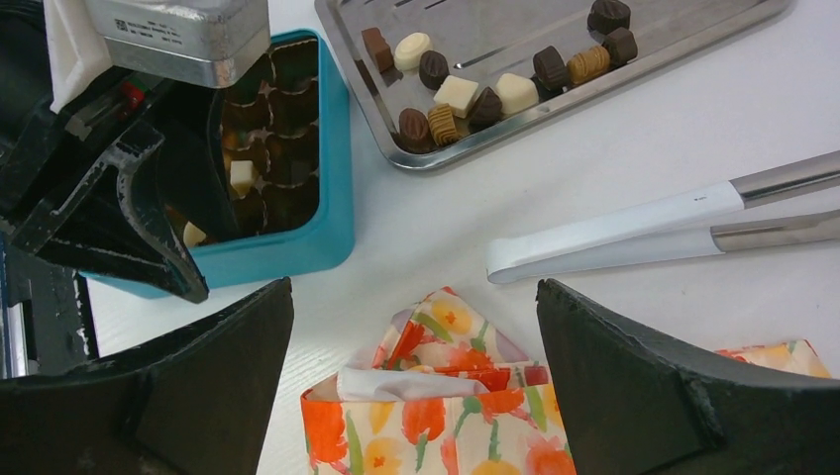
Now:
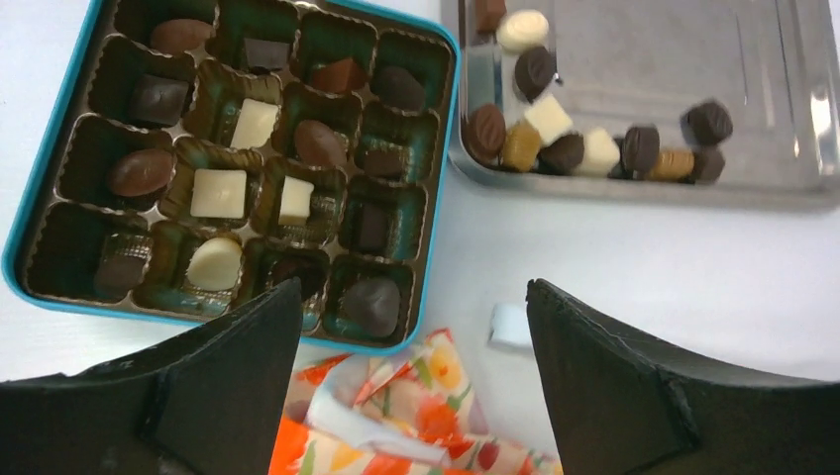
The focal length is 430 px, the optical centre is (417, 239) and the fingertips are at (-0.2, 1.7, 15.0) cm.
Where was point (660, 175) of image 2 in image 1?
[585, 77]
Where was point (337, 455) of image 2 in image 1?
[372, 415]
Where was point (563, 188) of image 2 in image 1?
[502, 131]
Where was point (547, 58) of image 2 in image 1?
[434, 55]
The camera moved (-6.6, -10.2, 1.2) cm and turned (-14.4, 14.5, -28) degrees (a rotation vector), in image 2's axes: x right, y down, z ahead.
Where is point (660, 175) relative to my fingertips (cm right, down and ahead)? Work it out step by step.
Same point in image 1: (585, 77)
Lens distortion: small
Without the rotation = (585, 77) rotated by (14.4, -14.5, 28) degrees = (565, 43)
Disparity in y = 43 - 175 = -132 px
Pixels from centre = 43 - 239 = -196 px
Depth = (focal length × move down - pixels from centre × move ahead) / disparity = (430 × (-10.2) - (-196) × 1.2) / (-132) = (-4386 - (-235.2)) / (-132) = -4150.8 / (-132) = 31.4 cm
Right of the camera = (x - centre x) × depth / focal length = (660 - 417) × 31.4 / 430 = 17.7 cm
Down from the camera = (y - centre y) × depth / focal length = (175 - 239) × 31.4 / 430 = -4.7 cm
Offset = (right, down, depth) - fingertips = (17.7, -4.7, 31.4) - (-0.2, 1.7, 15.0) = (17.9, -6.4, 16.4) cm
Between the fingers? no
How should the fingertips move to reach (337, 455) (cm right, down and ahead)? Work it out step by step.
Same point in image 1: (372, 415)
Lens distortion: small
Without the rotation = (372, 415) rotated by (14.4, -14.5, 28) degrees = (211, 243)
Disparity in y = 243 - 455 = -212 px
Pixels from centre = 243 - 239 = 4 px
Depth = (focal length × move down - pixels from centre × move ahead) / disparity = (430 × (-10.2) - 4 × 1.2) / (-212) = (-4386 - 4.8) / (-212) = -4390.8 / (-212) = 20.7 cm
Right of the camera = (x - centre x) × depth / focal length = (337 - 417) × 20.7 / 430 = -3.9 cm
Down from the camera = (y - centre y) × depth / focal length = (455 - 239) × 20.7 / 430 = 10.4 cm
Offset = (right, down, depth) - fingertips = (-3.9, 10.4, 20.7) - (-0.2, 1.7, 15.0) = (-3.7, 8.7, 5.7) cm
Between the fingers? no
